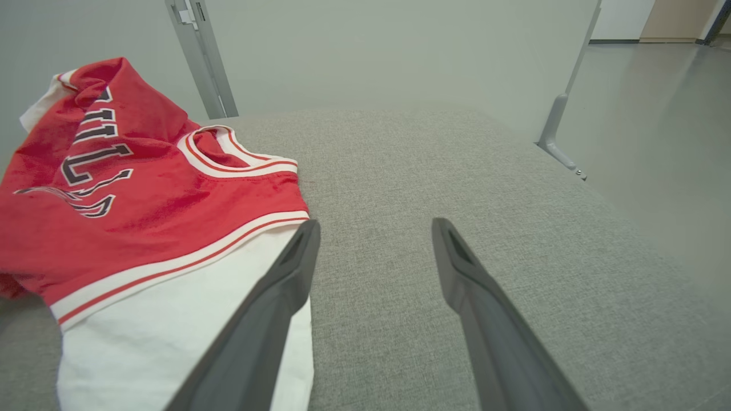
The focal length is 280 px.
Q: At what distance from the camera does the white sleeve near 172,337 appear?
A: 6.2 inches
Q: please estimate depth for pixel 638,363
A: 6.0 inches
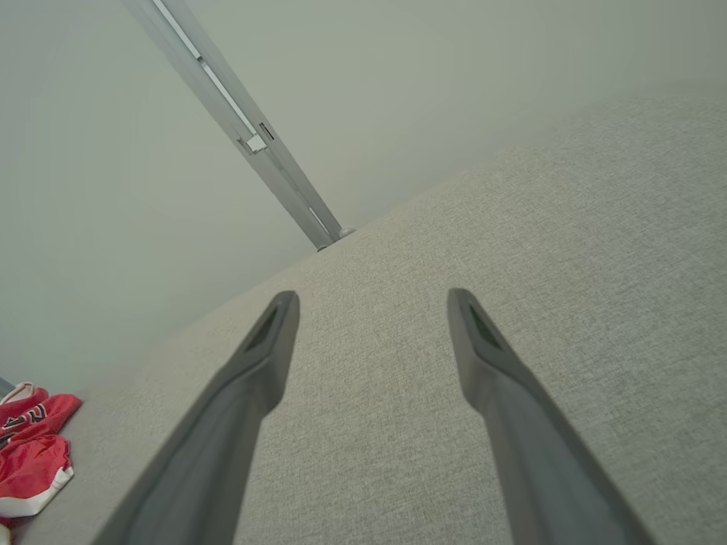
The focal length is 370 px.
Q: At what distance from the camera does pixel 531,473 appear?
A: 2.5 inches
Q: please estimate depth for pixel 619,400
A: 6.9 inches
